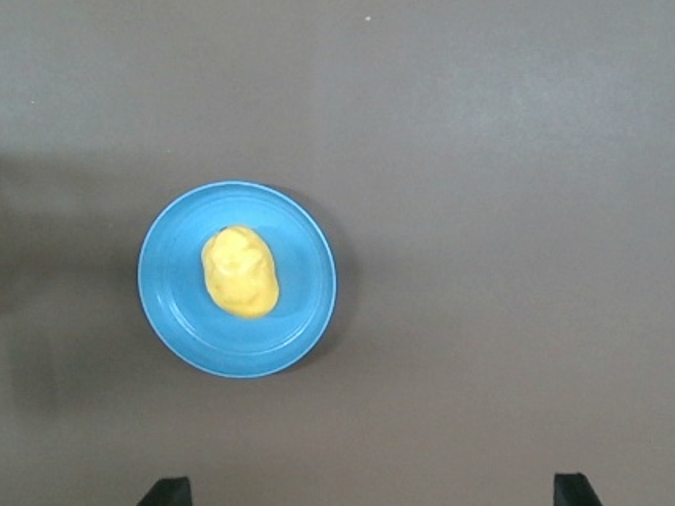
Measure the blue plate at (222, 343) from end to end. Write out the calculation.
Physical span ≈ 19.6 cm
Edges: (166, 208), (307, 350)
Span in pixels = √((307 - 166)² + (350 - 208)²) = 200 px
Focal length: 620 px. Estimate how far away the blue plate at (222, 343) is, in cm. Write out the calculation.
Distance from the camera = focal length × physical span / span in pixels = 620 × 19.6 / 200 = 60.8 cm
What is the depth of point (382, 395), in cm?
64.4
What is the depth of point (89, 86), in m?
0.602
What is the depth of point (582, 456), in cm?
65.0
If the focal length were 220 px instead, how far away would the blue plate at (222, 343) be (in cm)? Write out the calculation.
Distance from the camera = focal length × physical span / span in pixels = 220 × 19.6 / 200 = 21.6 cm
